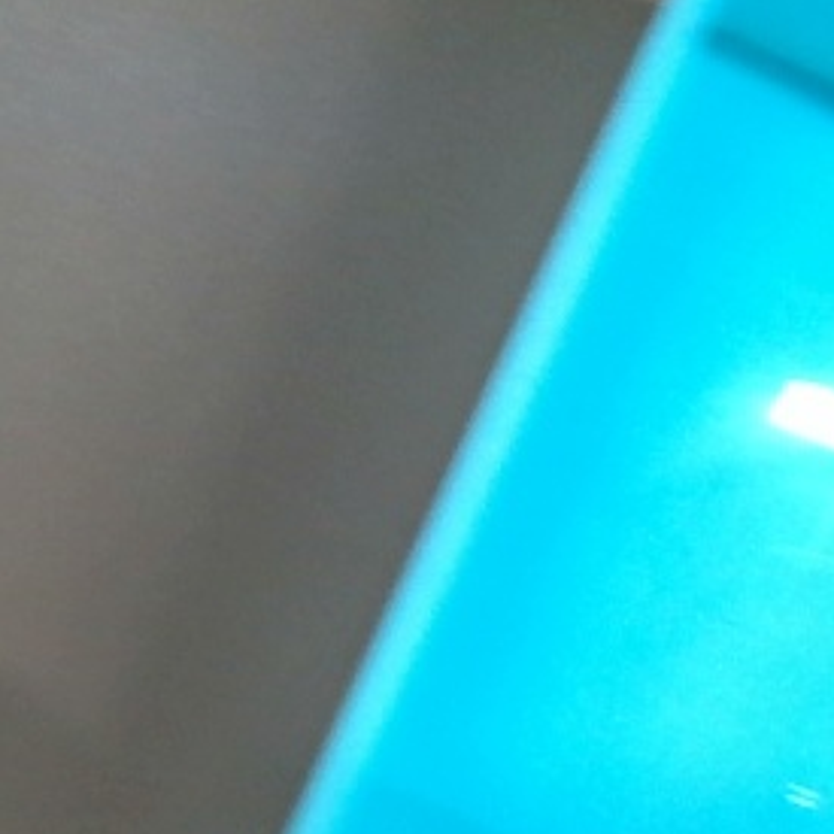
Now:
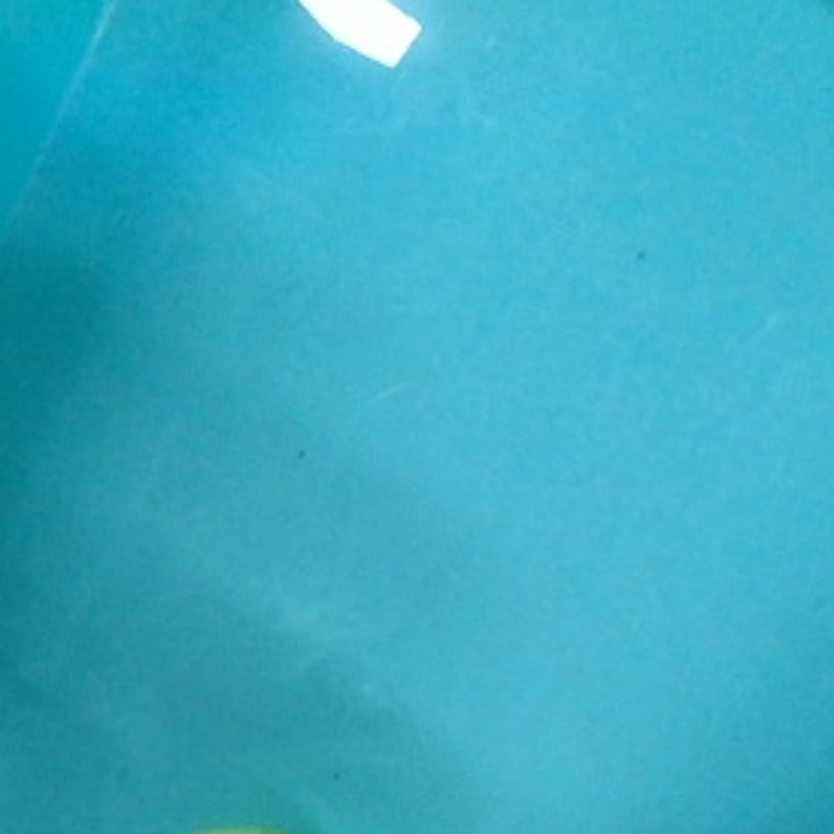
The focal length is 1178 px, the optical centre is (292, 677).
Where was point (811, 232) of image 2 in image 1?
out of view
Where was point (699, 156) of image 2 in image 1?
out of view
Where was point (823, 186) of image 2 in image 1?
out of view
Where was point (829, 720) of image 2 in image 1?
out of view
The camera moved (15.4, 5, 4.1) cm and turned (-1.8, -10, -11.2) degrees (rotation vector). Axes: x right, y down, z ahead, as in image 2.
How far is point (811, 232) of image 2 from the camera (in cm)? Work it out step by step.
Match in image 1: out of view, so can't triangulate
Depth ≈ 18.7 cm
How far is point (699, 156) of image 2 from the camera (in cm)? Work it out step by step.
Match in image 1: out of view, so can't triangulate
Depth ≈ 18.8 cm
